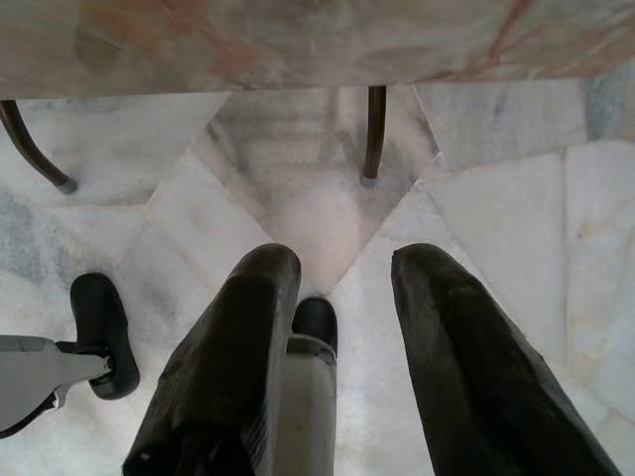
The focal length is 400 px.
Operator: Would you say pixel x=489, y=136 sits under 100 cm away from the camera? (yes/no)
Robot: Yes.
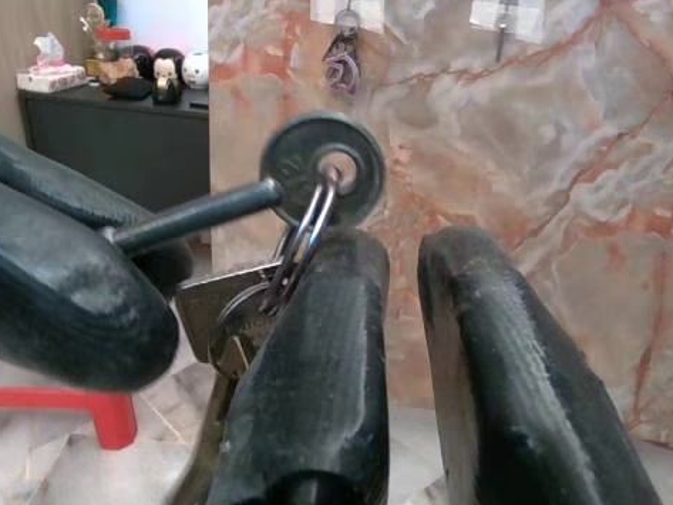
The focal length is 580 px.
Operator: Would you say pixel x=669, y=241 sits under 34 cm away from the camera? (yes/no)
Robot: No.
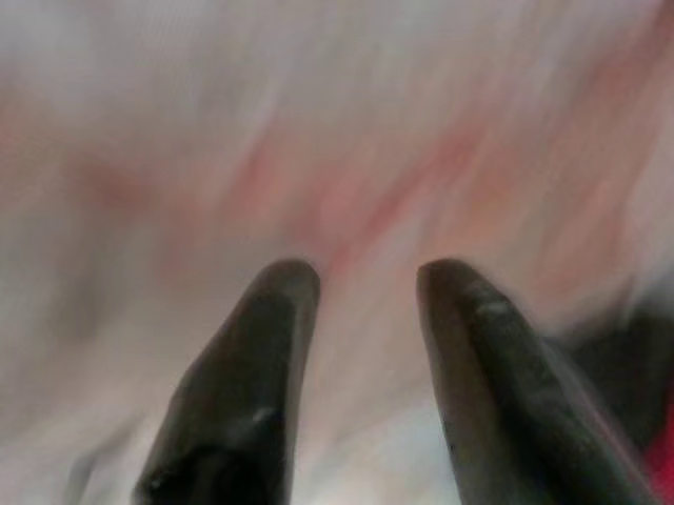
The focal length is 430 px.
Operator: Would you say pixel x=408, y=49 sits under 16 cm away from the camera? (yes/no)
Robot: Yes.
